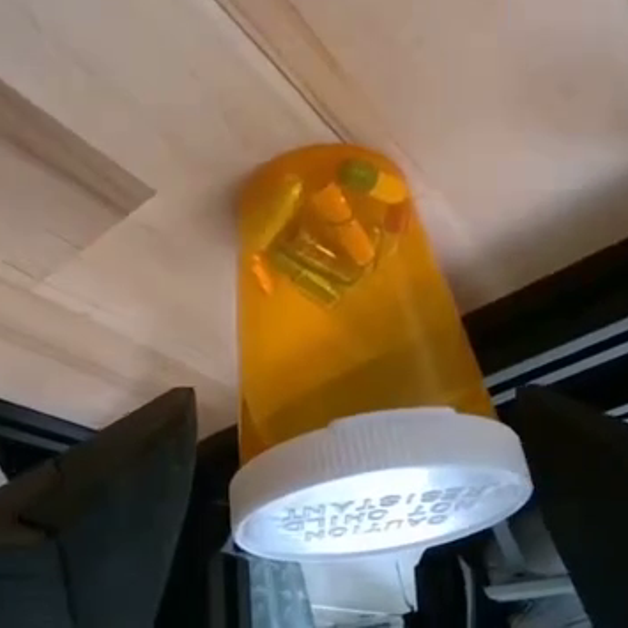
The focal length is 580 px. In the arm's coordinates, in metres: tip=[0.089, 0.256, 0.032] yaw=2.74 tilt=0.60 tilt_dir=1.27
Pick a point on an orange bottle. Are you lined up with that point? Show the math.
Orange bottle: at (351, 328)
Where the gripper would land if lowered straight down: (367, 405)
Gap right in the picture ≈ -0.004 m
Gap up in the picture ≈ 0.024 m
Picture right, in the arm's axes = (cos(yaw), sin(yaw)) = (cos(2.74), sin(2.74)) = (-0.920, 0.391)
Picture up, in the arm's axes = (-sin(yaw), cos(yaw)) = (-0.391, -0.920)
Move = gap right × picture right + gap up × picture up = -0.004 × (-0.920, 0.391) + 0.024 × (-0.391, -0.920) = (-0.006, -0.024) m
Target = tip + move = (0.089, 0.256) + (-0.006, -0.024) = (0.083, 0.232) m
Length of the move = √((-0.006)² + (-0.024)²) = 0.025 m
Lined up (within 0.02 m)? 0.025 ≥ 0.02, so no
